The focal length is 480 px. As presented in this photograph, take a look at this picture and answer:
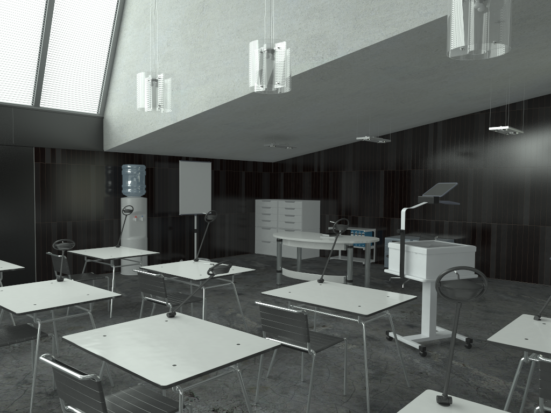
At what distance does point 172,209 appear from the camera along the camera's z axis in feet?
28.5

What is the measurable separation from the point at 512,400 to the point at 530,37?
3.39m

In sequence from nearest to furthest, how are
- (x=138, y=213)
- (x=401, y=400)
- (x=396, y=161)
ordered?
(x=401, y=400) < (x=138, y=213) < (x=396, y=161)

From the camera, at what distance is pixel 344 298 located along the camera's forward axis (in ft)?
11.0

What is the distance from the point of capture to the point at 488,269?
7618 millimetres

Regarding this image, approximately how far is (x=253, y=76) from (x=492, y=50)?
5.82 feet

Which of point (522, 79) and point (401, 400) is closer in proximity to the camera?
point (401, 400)

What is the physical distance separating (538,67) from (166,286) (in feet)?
18.3

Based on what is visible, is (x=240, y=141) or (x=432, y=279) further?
(x=240, y=141)

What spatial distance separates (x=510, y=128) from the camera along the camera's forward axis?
544cm

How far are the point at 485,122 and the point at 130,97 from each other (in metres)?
5.53

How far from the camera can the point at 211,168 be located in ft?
30.6

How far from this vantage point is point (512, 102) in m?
7.29

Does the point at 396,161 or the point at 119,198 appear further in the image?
the point at 396,161

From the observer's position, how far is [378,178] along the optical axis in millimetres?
8883

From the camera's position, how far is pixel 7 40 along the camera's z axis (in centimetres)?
635

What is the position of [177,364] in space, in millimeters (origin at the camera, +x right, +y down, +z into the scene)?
(-431, 693, 2095)

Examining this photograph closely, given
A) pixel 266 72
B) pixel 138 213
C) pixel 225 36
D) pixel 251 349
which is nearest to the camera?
pixel 251 349

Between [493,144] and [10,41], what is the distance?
718cm

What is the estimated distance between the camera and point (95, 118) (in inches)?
297

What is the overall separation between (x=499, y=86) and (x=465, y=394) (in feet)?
14.6

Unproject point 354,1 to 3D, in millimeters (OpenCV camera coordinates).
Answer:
(755, -1953, 4540)

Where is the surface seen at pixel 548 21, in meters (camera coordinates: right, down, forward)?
(2.46, -1.67, 4.29)
